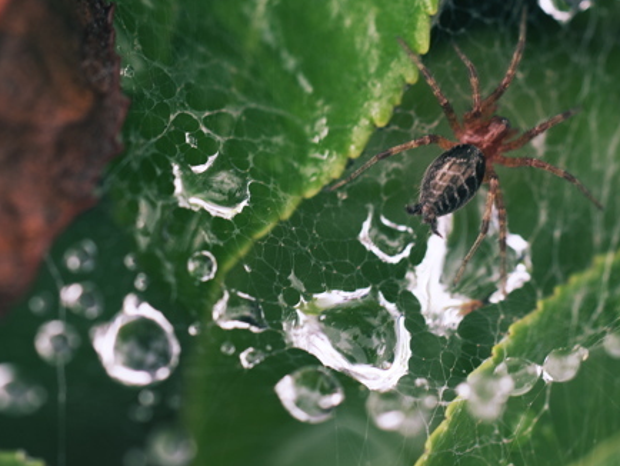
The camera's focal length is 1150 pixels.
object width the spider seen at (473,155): 0.012 m
